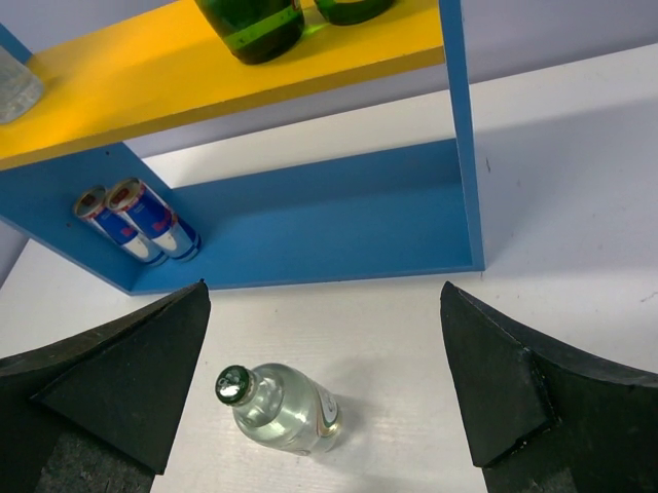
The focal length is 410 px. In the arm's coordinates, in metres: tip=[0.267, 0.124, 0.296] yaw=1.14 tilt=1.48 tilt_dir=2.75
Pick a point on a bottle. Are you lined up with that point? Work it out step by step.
Bottle: at (284, 411)
Going straight down, the gripper lands at: (445, 429)
Offset right in the image ≈ -0.102 m
Offset up in the image ≈ -0.002 m
Image right, in the arm's axes = (cos(yaw), sin(yaw)) = (cos(1.14), sin(1.14)) = (0.418, 0.909)
Image up, in the arm's axes = (-sin(yaw), cos(yaw)) = (-0.909, 0.418)
Move = offset right * image right + offset up * image up = -0.102 * (0.418, 0.909) + (-0.002) * (-0.909, 0.418) = (-0.041, -0.094) m
New position = tip + move = (0.267, 0.124) + (-0.041, -0.094) = (0.226, 0.030) m
Length of the move = sqrt((-0.041)^2 + (-0.094)^2) = 0.103 m
Lined up (within 0.02 m)? 0.103 >= 0.02, so no
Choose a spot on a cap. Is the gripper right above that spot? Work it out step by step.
Cap: at (233, 380)
Going straight down, the gripper lands at: (445, 429)
Offset right in the image ≈ -0.120 m
Offset up in the image ≈ 0.011 m
Image right, in the arm's axes = (cos(yaw), sin(yaw)) = (cos(1.14), sin(1.14)) = (0.418, 0.909)
Image up, in the arm's axes = (-sin(yaw), cos(yaw)) = (-0.909, 0.418)
Move = offset right * image right + offset up * image up = -0.120 * (0.418, 0.909) + 0.011 * (-0.909, 0.418) = (-0.060, -0.104) m
New position = tip + move = (0.267, 0.124) + (-0.060, -0.104) = (0.207, 0.020) m
Length of the move = sqrt((-0.060)^2 + (-0.104)^2) = 0.120 m
Lined up (within 0.02 m)? 0.120 >= 0.02, so no
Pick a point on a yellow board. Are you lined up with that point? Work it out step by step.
Yellow board: at (154, 72)
Going straight down, the gripper lands at: (445, 429)
Offset right in the image ≈ -0.169 m
Offset up in the image ≈ 0.246 m
Image right, in the arm's axes = (cos(yaw), sin(yaw)) = (cos(1.14), sin(1.14)) = (0.418, 0.909)
Image up, in the arm's axes = (-sin(yaw), cos(yaw)) = (-0.909, 0.418)
Move = offset right * image right + offset up * image up = -0.169 * (0.418, 0.909) + 0.246 * (-0.909, 0.418) = (-0.294, -0.051) m
New position = tip + move = (0.267, 0.124) + (-0.294, -0.051) = (-0.027, 0.073) m
Length of the move = sqrt((-0.294)^2 + (-0.051)^2) = 0.298 m
Lined up (within 0.02 m)? 0.298 >= 0.02, so no
